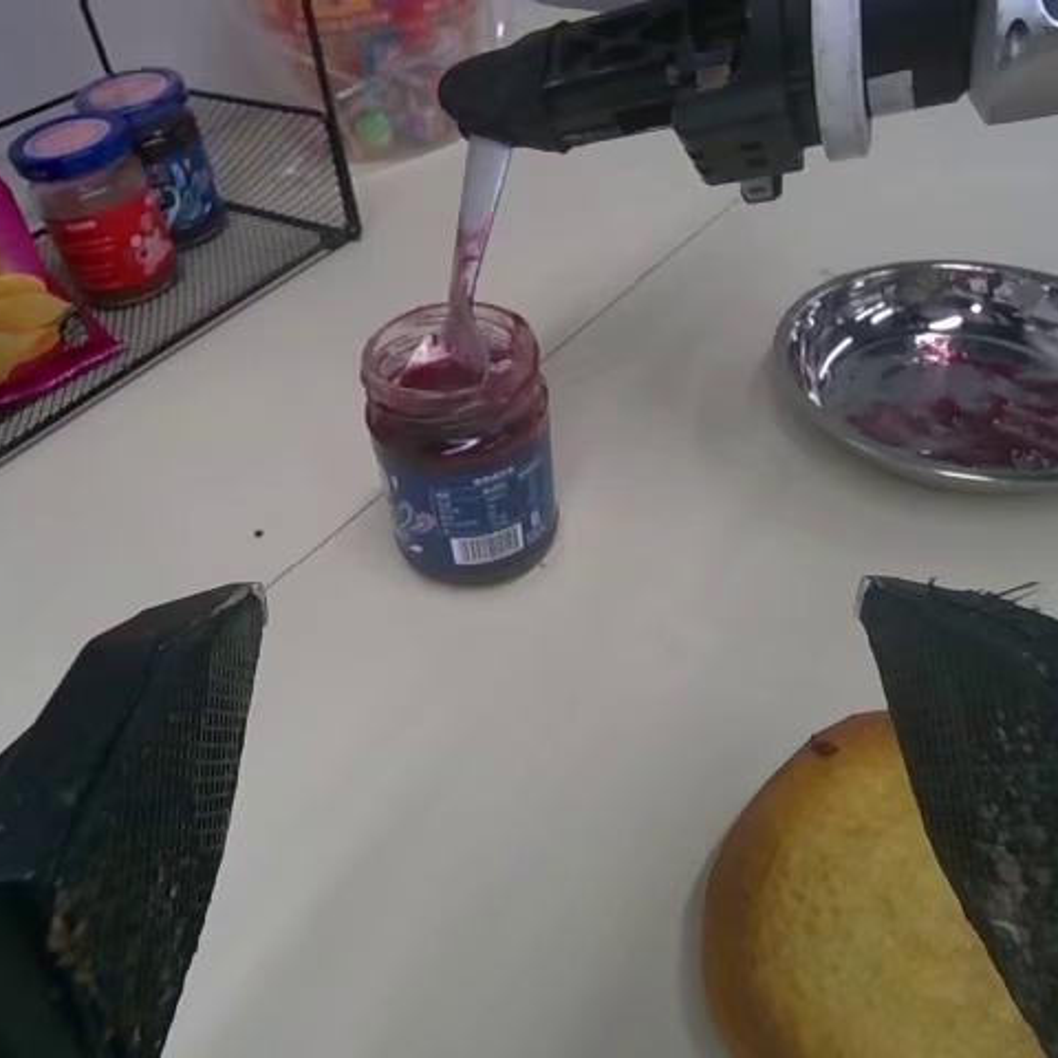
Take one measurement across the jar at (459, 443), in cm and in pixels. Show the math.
Real size ≈ 5.4 cm
Edges: (376, 452), (549, 435)
Size in pixels = √((549 - 376)² + (452 - 435)²) = 174 px
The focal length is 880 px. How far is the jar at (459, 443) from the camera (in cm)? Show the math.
Depth = focal length × real size / size in pixels = 880 × 5.4 / 174 = 27.3 cm
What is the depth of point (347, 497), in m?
0.344
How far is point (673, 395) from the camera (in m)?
0.368
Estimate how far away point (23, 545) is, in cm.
34.5
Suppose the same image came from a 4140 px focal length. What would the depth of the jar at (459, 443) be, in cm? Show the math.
Depth = focal length × real size / size in pixels = 4140 × 5.4 / 174 = 128.5 cm
